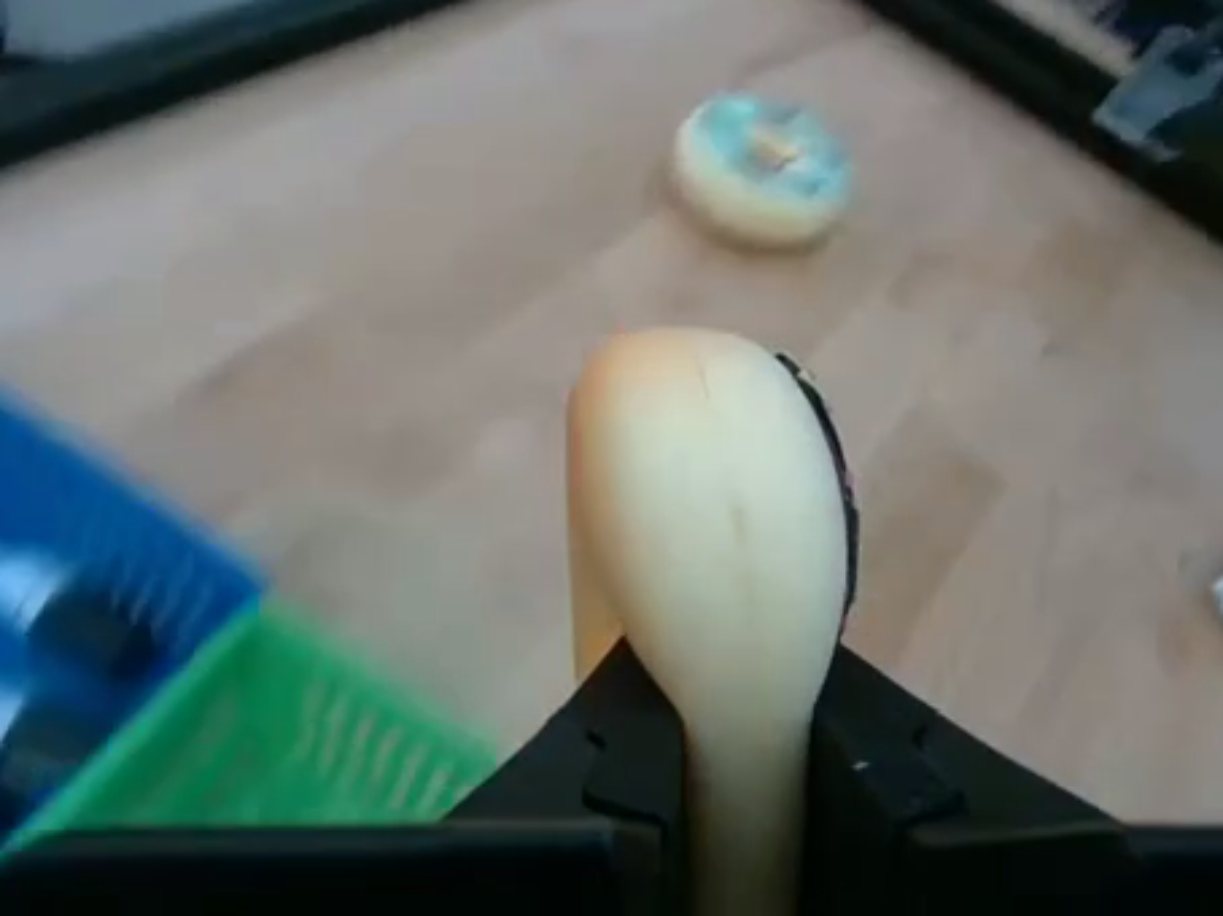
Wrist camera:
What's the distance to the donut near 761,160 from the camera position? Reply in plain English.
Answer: The donut near 761,160 sits about 38.4cm away.
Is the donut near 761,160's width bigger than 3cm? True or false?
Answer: true
